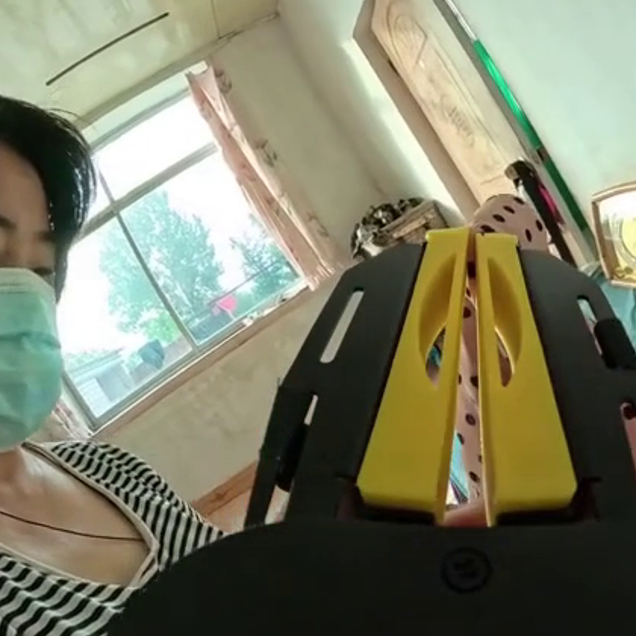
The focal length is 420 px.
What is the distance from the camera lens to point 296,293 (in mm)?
3570

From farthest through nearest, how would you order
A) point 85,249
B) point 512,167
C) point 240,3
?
point 85,249, point 240,3, point 512,167

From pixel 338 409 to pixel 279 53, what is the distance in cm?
403.3

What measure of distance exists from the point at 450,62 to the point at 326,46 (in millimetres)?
1621

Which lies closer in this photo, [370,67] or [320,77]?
[370,67]

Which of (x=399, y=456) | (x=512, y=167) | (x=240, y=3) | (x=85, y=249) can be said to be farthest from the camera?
(x=85, y=249)

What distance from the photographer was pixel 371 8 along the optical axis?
2030mm

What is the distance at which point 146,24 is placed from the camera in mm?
2656

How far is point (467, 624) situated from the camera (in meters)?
0.043

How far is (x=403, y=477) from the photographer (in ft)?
0.216

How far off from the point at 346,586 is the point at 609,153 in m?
1.544

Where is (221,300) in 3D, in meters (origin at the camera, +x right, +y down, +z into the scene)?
(-0.857, -0.139, 3.831)

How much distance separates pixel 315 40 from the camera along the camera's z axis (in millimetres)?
2935

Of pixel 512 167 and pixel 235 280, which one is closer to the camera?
pixel 512 167

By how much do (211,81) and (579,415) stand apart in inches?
155.76

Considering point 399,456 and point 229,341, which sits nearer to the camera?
point 399,456

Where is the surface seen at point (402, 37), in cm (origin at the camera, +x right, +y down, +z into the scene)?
(36.1, -148.4, 191.3)

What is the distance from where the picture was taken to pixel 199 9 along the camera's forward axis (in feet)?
9.133

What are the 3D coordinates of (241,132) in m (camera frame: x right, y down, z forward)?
(-0.705, -1.485, 3.371)

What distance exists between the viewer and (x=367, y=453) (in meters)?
0.070

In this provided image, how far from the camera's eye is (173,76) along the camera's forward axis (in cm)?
340.1

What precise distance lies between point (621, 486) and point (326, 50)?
347.3 cm

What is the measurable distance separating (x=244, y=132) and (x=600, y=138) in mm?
2927
